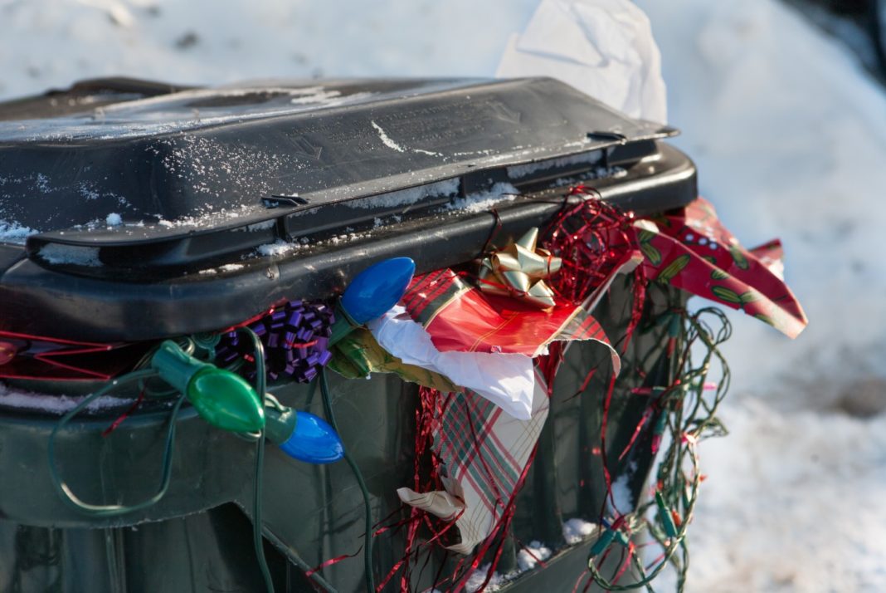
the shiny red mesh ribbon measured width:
3.1 inches.
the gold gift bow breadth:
2.3 inches.
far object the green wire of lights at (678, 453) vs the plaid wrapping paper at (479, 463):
The green wire of lights.
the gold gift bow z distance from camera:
42.4 inches.
